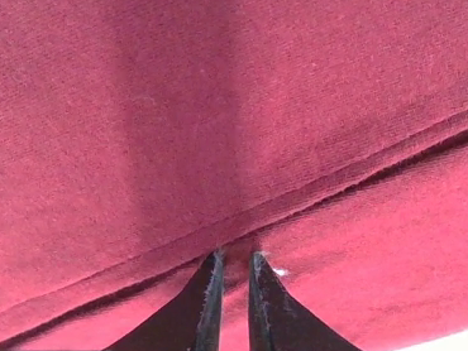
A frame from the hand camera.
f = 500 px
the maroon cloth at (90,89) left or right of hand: left
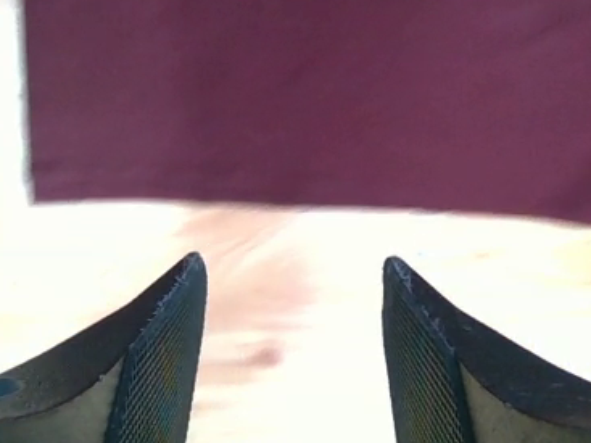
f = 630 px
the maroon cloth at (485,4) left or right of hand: right
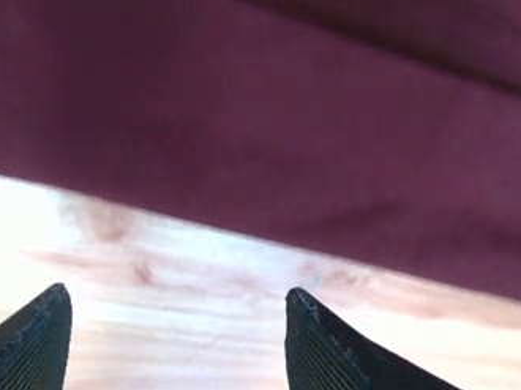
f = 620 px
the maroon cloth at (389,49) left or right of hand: right
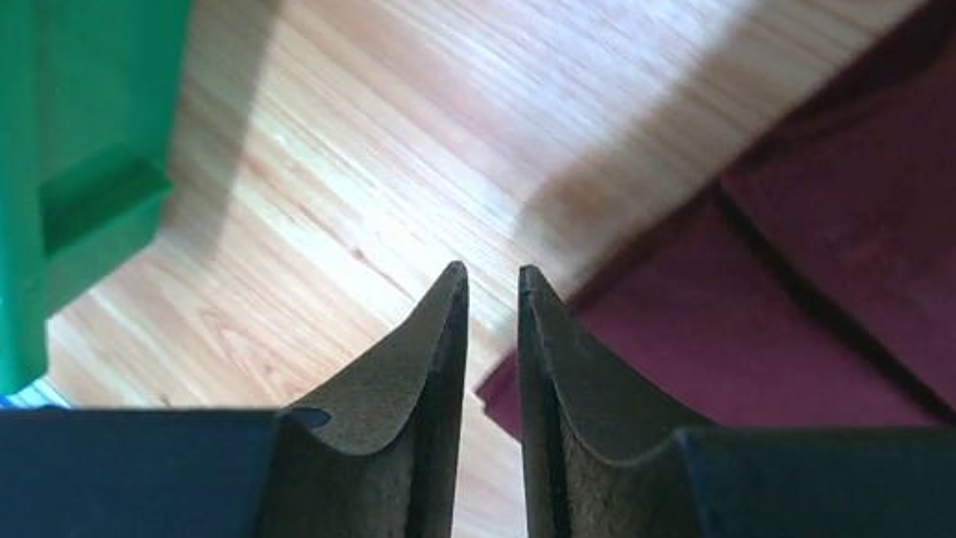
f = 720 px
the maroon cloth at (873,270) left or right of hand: right
